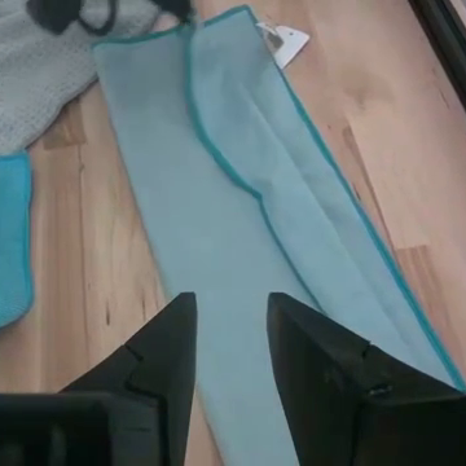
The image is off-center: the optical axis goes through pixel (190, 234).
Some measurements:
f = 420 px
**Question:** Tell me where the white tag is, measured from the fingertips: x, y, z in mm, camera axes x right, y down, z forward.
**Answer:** [80, -202, 281]

